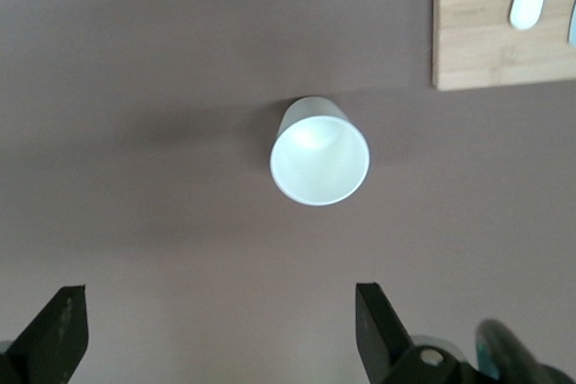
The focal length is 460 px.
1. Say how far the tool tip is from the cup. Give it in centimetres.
I estimate 27.3 centimetres.
